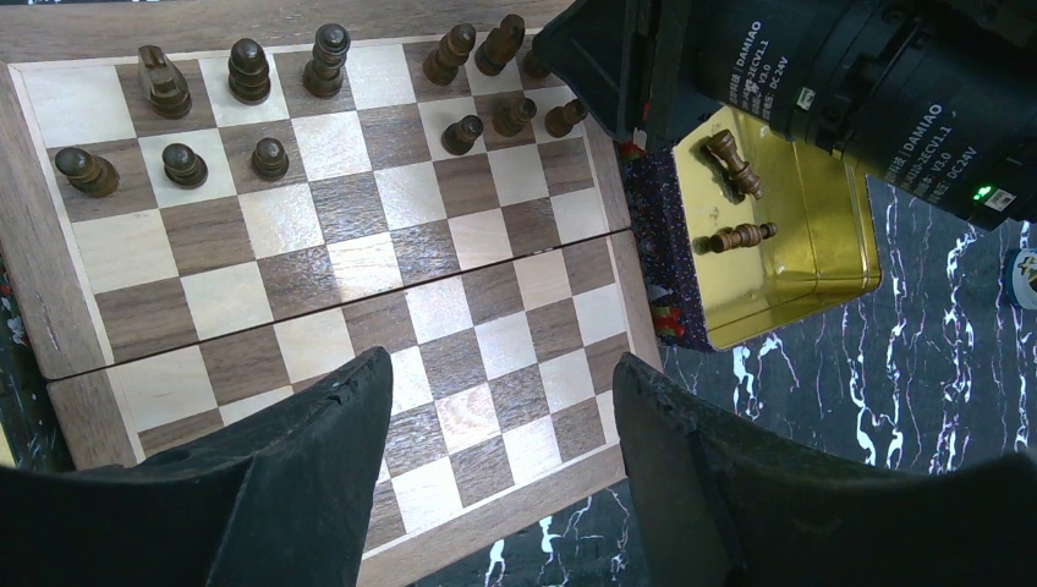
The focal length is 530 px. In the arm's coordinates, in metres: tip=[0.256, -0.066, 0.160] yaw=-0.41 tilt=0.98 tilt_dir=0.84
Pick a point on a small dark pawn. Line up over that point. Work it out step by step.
Small dark pawn: pixel (88, 170)
Spot straight below the gripper: (398, 340)
Gap right in the picture ~ -0.120 m
Gap up in the picture ~ 0.065 m
Picture right, in the arm's axes = (cos(yaw), sin(yaw)) = (cos(-0.41), sin(-0.41)) = (0.917, -0.399)
Picture up, in the arm's axes = (-sin(yaw), cos(yaw)) = (0.399, 0.917)
Move = gap right * picture right + gap up * picture up = -0.120 * (0.917, -0.399) + 0.065 * (0.399, 0.917) = (-0.084, 0.107) m
New position = tip + move = (0.256, -0.066) + (-0.084, 0.107) = (0.172, 0.041) m
Length of the move = sqrt((-0.084)**2 + 0.107**2) = 0.136 m
Lined up already (within 0.02 m)? 0.136 >= 0.02, so no
